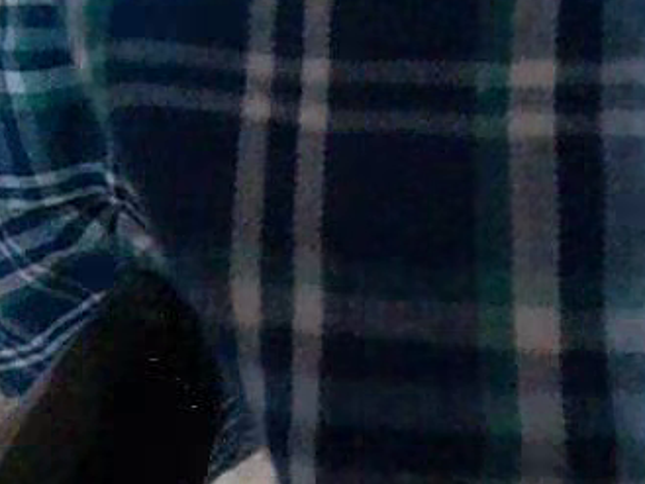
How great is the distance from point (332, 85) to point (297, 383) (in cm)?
2.4

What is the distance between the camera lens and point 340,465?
0.062 m

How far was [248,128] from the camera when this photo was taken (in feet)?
0.213

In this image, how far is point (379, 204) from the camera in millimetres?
61

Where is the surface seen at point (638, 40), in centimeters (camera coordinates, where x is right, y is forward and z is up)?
(2.4, 6.0, 1.5)

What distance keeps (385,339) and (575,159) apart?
0.065 ft

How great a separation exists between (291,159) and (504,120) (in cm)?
1.7

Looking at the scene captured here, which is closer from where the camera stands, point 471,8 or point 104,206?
point 471,8

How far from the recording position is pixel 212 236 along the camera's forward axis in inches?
2.56

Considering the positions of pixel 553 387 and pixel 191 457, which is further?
pixel 191 457

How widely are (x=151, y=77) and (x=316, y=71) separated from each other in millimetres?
14

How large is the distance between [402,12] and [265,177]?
0.017 meters

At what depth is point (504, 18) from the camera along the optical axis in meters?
0.061

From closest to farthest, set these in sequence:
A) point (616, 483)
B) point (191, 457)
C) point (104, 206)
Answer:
point (616, 483), point (191, 457), point (104, 206)

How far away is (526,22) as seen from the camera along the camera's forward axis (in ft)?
0.199

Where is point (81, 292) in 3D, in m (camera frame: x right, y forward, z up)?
(-0.033, 0.112, -0.007)

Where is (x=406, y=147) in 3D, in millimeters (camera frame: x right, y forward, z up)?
(7, 61, 7)

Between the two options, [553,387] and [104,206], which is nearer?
[553,387]

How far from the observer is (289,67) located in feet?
0.211

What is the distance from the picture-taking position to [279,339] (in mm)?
62

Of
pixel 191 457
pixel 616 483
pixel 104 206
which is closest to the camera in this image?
pixel 616 483

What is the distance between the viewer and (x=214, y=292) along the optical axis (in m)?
0.065
